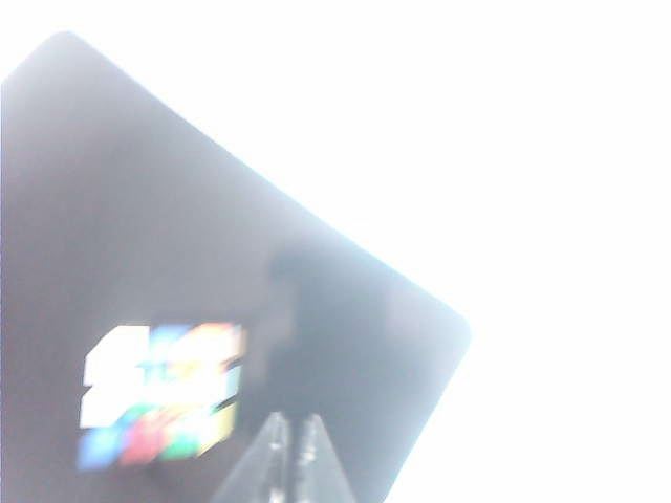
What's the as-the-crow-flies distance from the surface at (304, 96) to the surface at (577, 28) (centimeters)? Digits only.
20.9
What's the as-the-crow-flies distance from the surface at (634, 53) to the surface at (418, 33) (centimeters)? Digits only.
16.4
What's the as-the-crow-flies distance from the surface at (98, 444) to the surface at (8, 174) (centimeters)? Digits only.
17.1
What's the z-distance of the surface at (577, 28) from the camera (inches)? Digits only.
13.8
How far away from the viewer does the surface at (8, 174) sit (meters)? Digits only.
0.293
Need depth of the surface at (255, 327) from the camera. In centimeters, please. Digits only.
29.4
